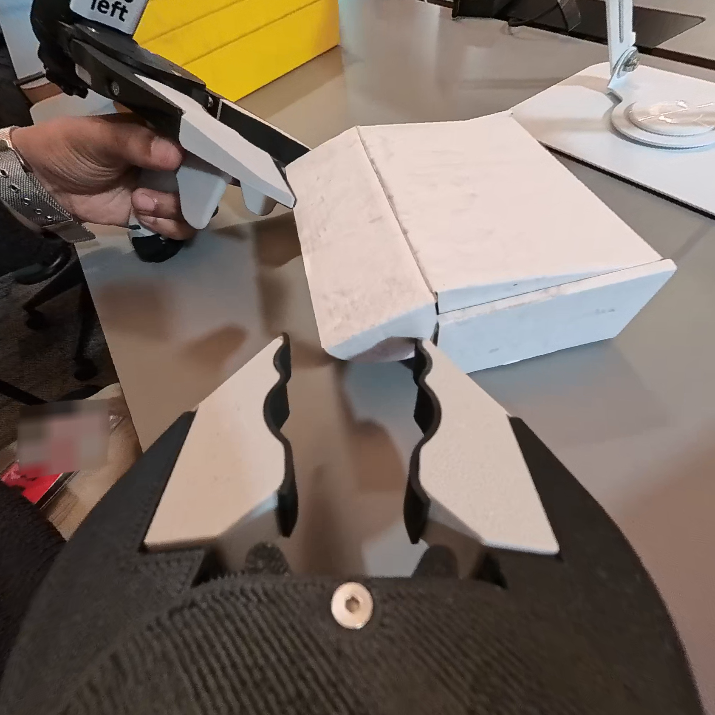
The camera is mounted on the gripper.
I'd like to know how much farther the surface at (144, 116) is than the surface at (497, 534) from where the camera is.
117 mm
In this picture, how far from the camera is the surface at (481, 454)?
79 mm
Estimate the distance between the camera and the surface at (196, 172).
195 mm
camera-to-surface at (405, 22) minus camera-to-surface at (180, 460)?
432 mm
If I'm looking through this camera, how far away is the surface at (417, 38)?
470 mm
